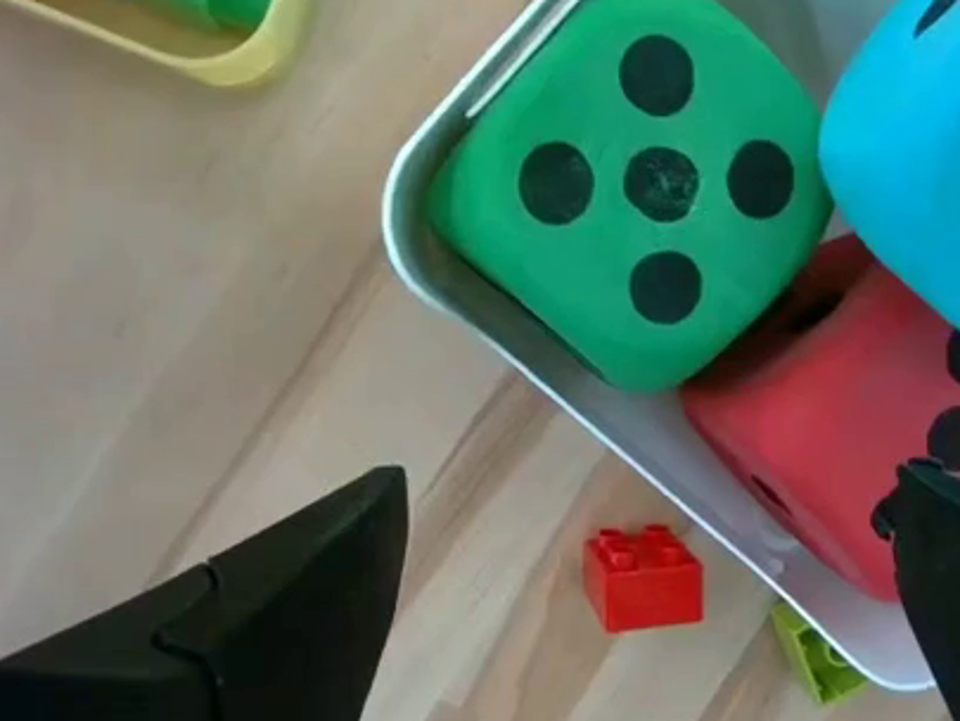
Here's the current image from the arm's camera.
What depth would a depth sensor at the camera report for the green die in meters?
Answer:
0.170 metres.
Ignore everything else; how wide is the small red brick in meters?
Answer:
0.039 metres.
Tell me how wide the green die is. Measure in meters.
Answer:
0.077 metres.
